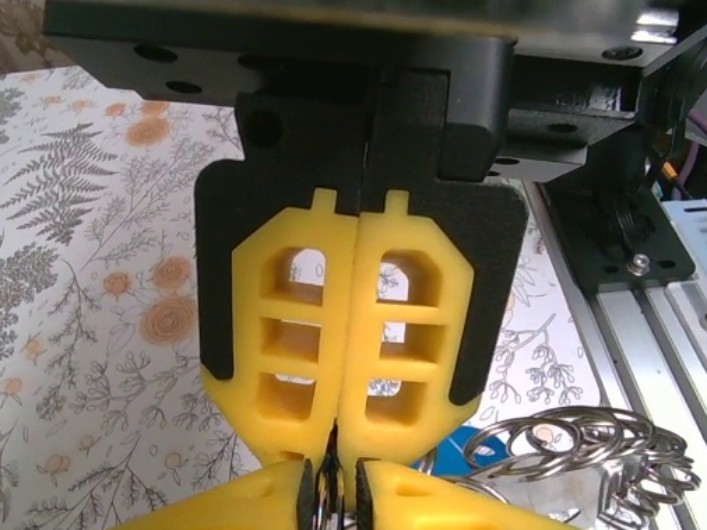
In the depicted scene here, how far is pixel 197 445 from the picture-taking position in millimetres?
297

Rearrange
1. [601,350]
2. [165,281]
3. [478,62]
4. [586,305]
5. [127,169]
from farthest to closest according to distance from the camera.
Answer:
1. [127,169]
2. [165,281]
3. [586,305]
4. [601,350]
5. [478,62]

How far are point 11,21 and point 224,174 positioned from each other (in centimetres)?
67.4

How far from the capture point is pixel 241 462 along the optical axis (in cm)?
29.0

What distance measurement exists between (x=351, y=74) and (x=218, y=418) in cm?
26.2

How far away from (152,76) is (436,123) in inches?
1.93

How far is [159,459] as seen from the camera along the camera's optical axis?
29.3 centimetres

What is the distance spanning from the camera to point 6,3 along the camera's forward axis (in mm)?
577

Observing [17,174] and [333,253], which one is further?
[17,174]

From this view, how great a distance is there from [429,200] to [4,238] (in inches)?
17.13

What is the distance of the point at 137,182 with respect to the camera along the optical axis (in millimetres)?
445

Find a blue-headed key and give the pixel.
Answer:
(460, 448)

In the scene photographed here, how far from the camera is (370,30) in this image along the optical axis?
0.08 meters

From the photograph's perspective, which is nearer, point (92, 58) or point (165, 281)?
point (92, 58)

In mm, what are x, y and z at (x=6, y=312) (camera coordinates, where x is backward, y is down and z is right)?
(-365, 33, -243)

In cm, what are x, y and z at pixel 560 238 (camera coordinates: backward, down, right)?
(-37.6, -1.8, 14.0)

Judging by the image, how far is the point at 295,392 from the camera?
0.342 ft

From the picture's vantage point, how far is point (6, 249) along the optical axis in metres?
0.41
